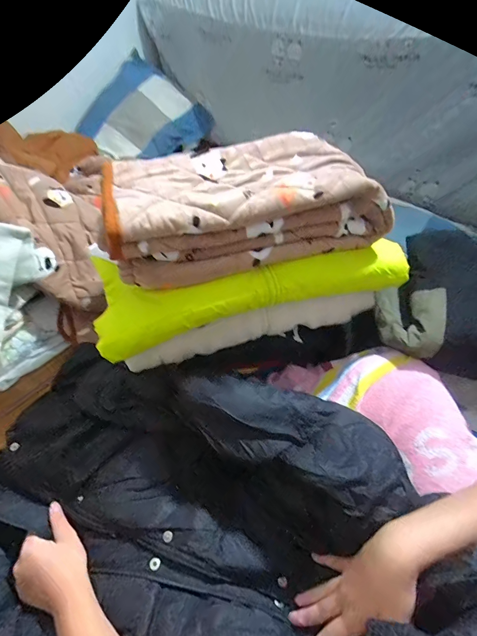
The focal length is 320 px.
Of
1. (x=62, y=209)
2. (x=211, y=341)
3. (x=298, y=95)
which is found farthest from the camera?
(x=298, y=95)

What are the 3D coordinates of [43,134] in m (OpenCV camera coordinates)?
(-0.660, -0.621, 1.093)

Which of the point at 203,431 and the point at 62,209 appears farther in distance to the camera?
the point at 62,209

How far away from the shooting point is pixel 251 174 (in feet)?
1.556

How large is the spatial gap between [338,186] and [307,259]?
0.105 meters

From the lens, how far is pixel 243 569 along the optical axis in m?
0.404

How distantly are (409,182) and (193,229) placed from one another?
35.79 inches

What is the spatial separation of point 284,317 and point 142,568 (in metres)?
0.399

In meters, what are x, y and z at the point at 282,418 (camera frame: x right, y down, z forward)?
(0.057, 0.132, 0.423)

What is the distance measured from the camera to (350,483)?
1.249 feet

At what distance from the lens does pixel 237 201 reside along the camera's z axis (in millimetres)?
412

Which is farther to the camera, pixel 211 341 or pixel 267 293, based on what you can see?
pixel 211 341

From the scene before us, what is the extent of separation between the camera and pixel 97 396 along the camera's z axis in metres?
0.533

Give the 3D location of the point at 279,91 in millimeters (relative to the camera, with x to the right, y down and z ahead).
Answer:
(143, -780, 1112)

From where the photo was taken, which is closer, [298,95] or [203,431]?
[203,431]

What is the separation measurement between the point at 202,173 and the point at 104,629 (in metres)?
0.552

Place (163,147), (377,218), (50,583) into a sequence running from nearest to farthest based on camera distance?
(50,583) < (377,218) < (163,147)

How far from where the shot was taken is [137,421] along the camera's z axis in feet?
1.657

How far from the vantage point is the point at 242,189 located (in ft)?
1.434

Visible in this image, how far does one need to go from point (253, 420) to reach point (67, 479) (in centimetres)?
29.7

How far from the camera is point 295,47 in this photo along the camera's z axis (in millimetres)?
956

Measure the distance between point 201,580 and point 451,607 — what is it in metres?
0.264

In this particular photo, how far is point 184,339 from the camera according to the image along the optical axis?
52.7cm
